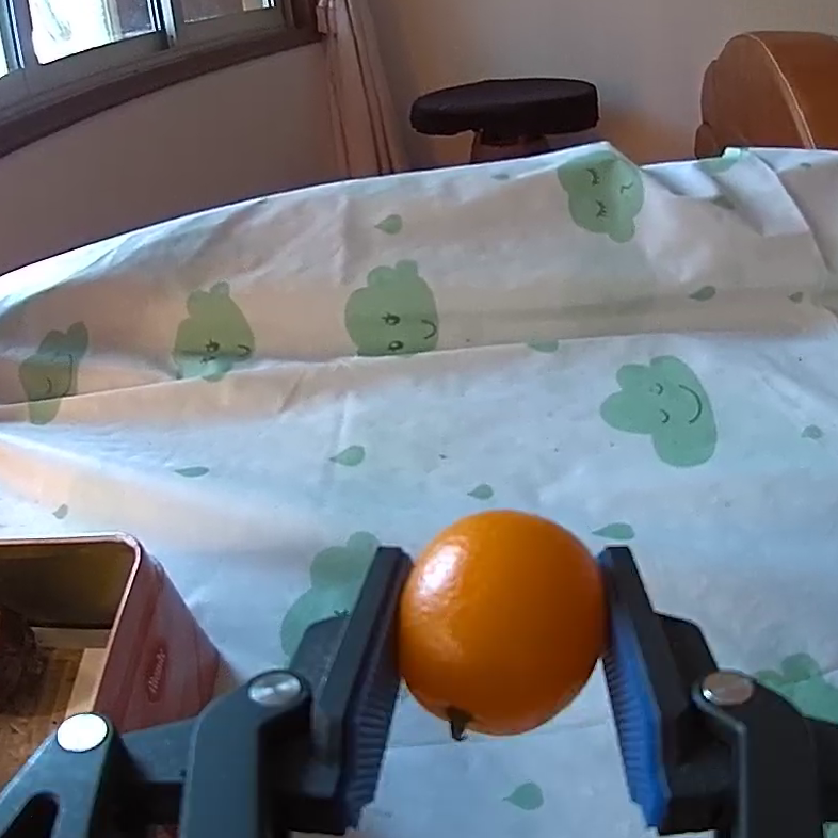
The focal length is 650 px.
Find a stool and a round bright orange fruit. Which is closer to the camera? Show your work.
Stool: at (511, 116), depth: about 180.8 cm
Round bright orange fruit: at (499, 622), depth: about 9.3 cm
Comparison: 9.3 < 180.8
Closer to the camera: round bright orange fruit
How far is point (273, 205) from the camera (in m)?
0.327
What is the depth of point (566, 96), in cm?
180.3
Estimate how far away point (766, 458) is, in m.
0.221
